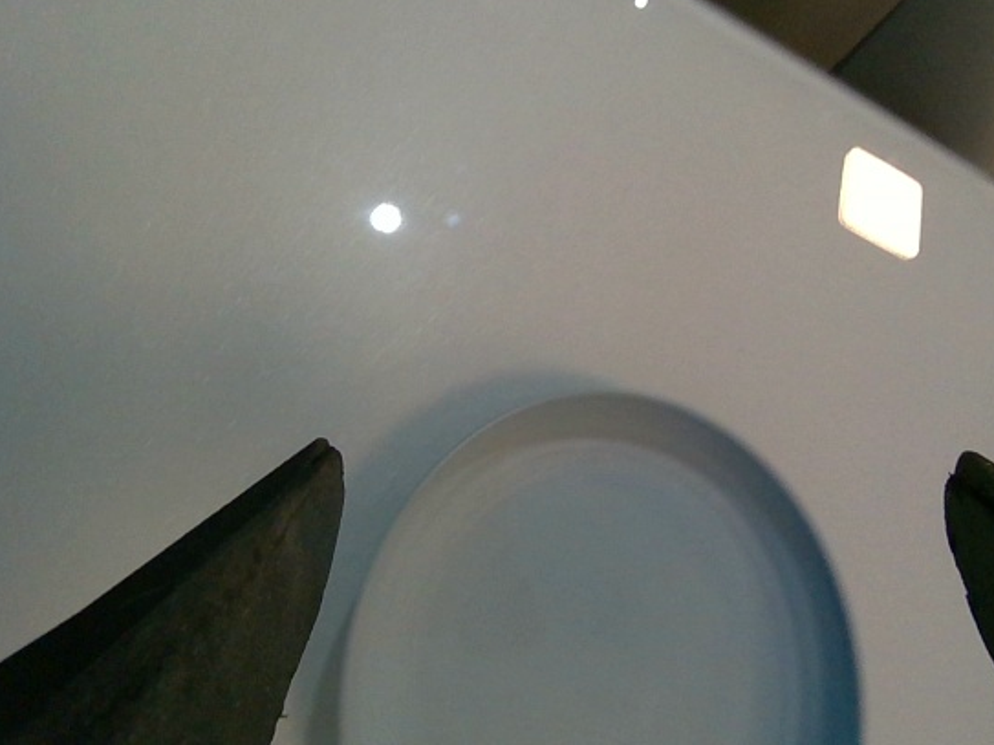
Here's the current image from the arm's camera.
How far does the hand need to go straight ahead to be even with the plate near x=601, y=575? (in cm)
11.3 centimeters.
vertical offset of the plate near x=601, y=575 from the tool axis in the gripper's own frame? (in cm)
15.5 centimeters down.
